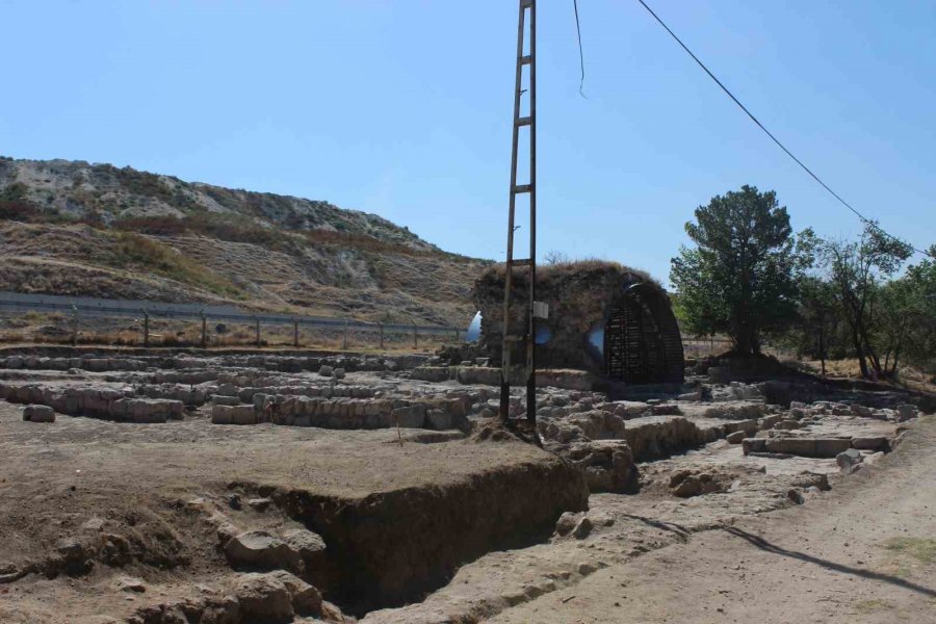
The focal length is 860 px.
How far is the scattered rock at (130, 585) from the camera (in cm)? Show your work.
Edges: (117, 583), (146, 586)
Real size ≈ 18.7 cm
Size in pixels = √((146 - 117)² + (586 - 583)²) = 29 px
Distance = focal length × real size / size in pixels = 860 × 18.7 / 29 = 554.6 cm
